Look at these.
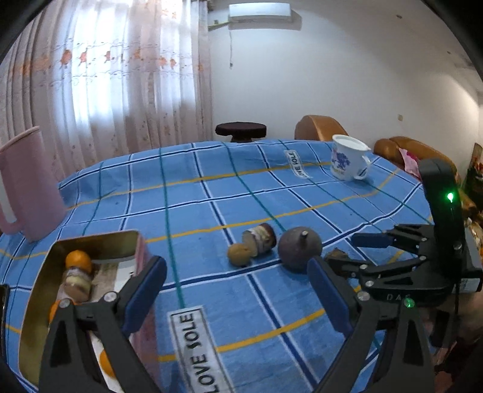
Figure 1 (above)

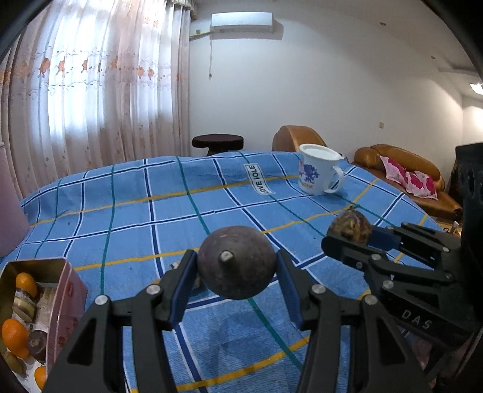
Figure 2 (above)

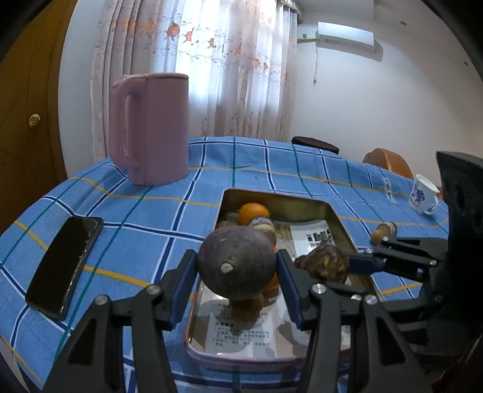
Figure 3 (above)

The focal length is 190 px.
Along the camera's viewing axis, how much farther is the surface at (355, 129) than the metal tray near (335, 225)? 174.9 centimetres
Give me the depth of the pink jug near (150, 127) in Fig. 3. 27.6 centimetres
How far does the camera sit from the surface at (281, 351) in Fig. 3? 11.0 centimetres
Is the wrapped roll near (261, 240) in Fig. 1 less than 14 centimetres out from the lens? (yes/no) no
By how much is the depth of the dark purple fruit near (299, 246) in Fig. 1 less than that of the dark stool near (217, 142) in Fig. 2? 172.6 centimetres
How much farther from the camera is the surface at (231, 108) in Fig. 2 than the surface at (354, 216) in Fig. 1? 194.6 centimetres
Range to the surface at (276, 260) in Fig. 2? 11.0 centimetres
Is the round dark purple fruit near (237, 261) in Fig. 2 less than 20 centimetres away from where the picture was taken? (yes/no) yes
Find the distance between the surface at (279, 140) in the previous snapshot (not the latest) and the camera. 168.6 centimetres
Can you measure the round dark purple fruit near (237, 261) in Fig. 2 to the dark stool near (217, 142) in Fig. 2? 195.6 centimetres
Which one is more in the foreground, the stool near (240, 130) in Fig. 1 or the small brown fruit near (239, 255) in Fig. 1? the small brown fruit
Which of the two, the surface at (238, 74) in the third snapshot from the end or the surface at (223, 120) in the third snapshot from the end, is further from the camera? the surface at (223, 120) in the third snapshot from the end
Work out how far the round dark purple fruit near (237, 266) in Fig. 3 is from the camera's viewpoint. 9.4 centimetres
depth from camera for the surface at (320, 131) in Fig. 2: 219.7 centimetres
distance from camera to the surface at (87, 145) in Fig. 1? 77.9 centimetres
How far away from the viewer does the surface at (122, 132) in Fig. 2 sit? 113.9 centimetres
